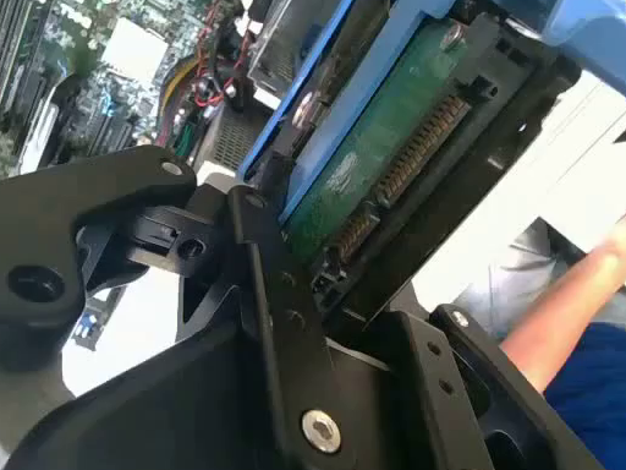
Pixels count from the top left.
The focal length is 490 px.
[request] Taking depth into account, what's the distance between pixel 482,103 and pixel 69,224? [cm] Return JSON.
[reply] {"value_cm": 7.6}
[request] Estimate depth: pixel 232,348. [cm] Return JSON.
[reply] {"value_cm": 8.0}
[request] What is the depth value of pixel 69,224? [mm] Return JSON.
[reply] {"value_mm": 78}
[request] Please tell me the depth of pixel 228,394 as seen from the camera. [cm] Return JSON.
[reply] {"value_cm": 7.2}
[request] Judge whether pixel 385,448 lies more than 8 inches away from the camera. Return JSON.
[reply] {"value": false}
